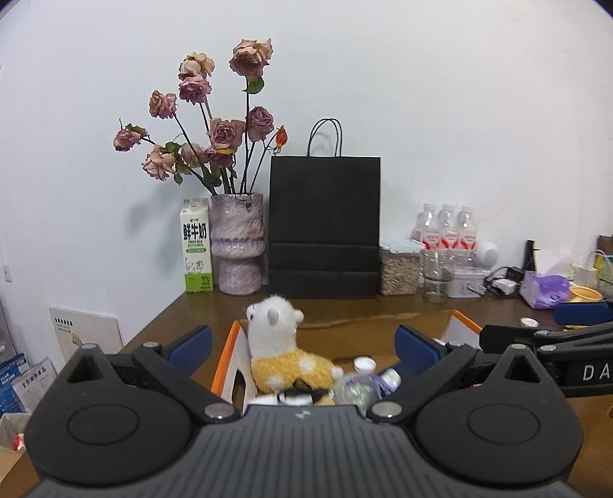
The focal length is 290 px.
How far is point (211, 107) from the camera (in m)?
0.687
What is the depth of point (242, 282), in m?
0.677
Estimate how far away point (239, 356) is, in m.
0.324
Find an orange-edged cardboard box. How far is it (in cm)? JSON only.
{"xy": [458, 320], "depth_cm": 38.0}
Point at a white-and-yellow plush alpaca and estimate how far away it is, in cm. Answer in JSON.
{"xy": [282, 353], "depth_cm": 31.2}
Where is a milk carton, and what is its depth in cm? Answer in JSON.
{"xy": [196, 249], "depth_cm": 67.3}
